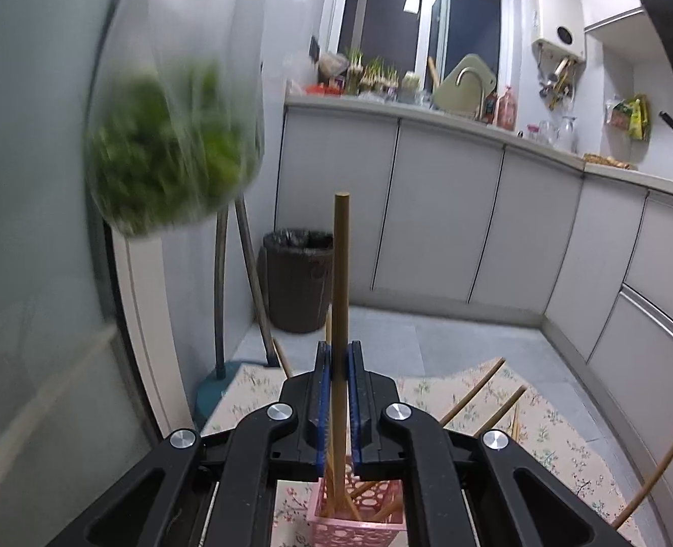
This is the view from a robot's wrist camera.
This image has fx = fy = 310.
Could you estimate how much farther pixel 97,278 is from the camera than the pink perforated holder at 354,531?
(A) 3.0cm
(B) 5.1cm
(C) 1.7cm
A
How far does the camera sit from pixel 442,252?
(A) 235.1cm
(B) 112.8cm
B
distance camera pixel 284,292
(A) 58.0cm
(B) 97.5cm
B
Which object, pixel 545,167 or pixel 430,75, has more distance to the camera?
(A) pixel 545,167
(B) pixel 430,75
B
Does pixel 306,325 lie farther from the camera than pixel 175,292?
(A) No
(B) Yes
B
